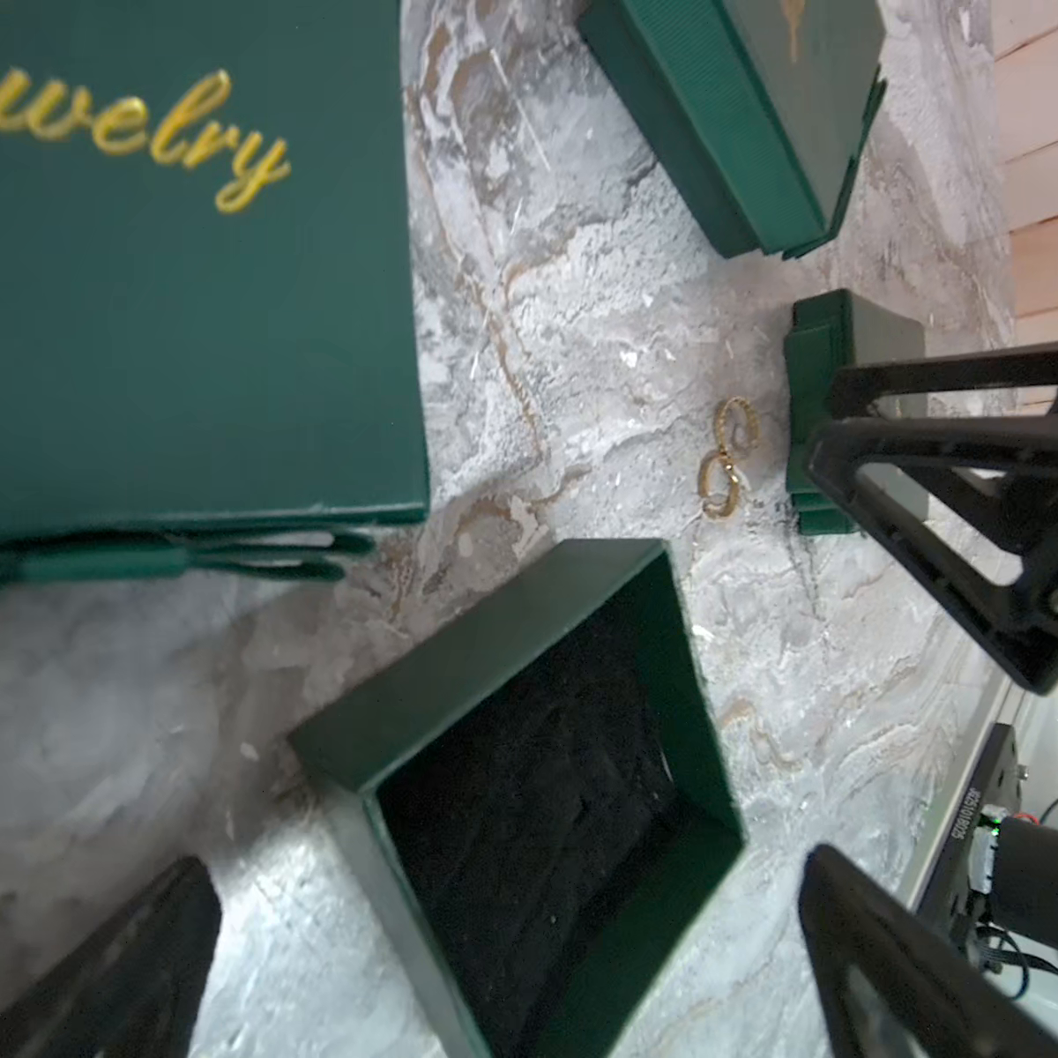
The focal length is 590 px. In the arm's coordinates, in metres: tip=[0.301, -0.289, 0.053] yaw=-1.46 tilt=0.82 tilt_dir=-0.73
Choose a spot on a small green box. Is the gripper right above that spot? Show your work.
Small green box: at (472, 777)
Spot straight below the gripper: (430, 828)
Error right in the image ~ 0.010 m
Error up in the image ~ 0.007 m
Image right, in the arm's axes = (cos(yaw), sin(yaw)) = (cos(-1.46), sin(-1.46)) = (0.111, -0.994)
Image up, in the arm's axes = (-sin(yaw), cos(yaw)) = (0.994, 0.111)
Move = error right * image right + error up * image up = 0.010 * (0.111, -0.994) + 0.007 * (0.994, 0.111) = (0.008, -0.009) m
Target = tip + move = (0.301, -0.289) + (0.008, -0.009) = (0.309, -0.298) m
Length of the move = sqrt(0.008**2 + (-0.009)**2) = 0.012 m
Lined up (within 0.02 m)? 0.012 < 0.02, so yes
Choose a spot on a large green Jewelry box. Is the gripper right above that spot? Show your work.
Large green Jewelry box: at (48, 328)
Spot straight below the gripper: (430, 828)
Error right in the image ~ -0.060 m
Error up in the image ~ 0.069 m
Image right, in the arm's axes = (cos(yaw), sin(yaw)) = (cos(-1.46), sin(-1.46)) = (0.111, -0.994)
Image up, in the arm's axes = (-sin(yaw), cos(yaw)) = (0.994, 0.111)
Move = error right * image right + error up * image up = -0.060 * (0.111, -0.994) + 0.069 * (0.994, 0.111) = (0.062, 0.067) m
Target = tip + move = (0.301, -0.289) + (0.062, 0.067) = (0.363, -0.222) m
Length of the move = sqrt(0.062**2 + 0.067**2) = 0.091 m
Lined up (within 0.02 m)? 0.091 >= 0.02, so no
